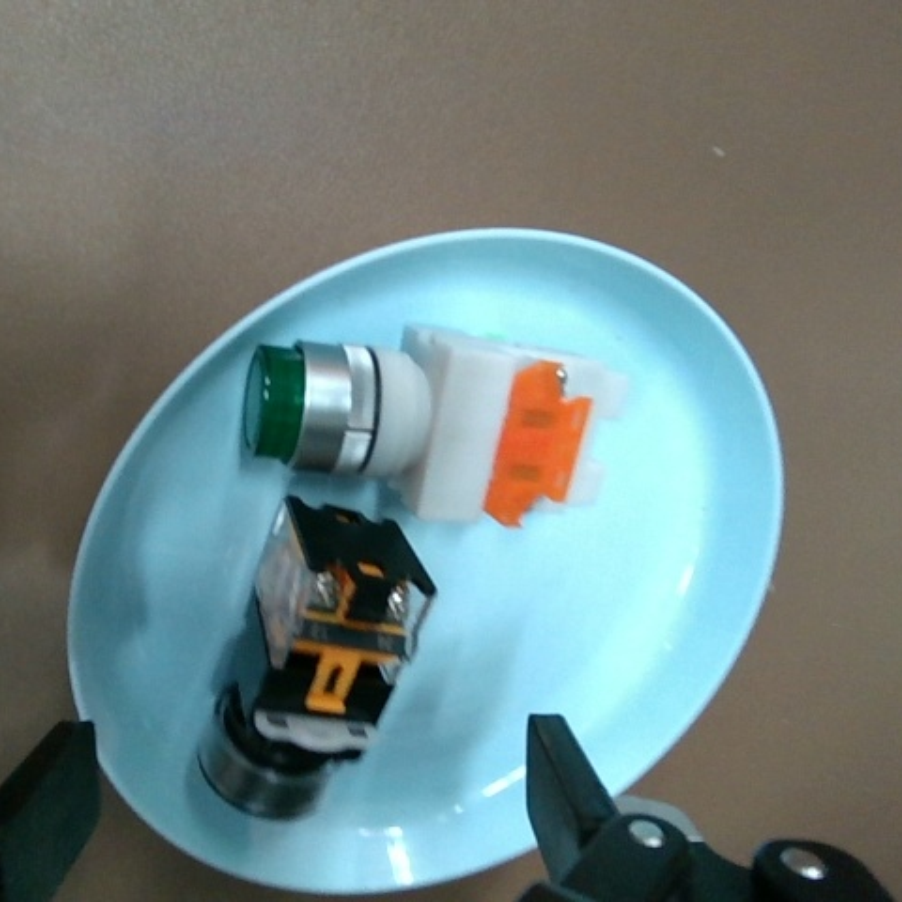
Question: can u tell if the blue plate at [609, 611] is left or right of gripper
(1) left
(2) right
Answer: (2) right

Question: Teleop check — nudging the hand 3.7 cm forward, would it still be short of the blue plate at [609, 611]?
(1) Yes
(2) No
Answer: (1) Yes

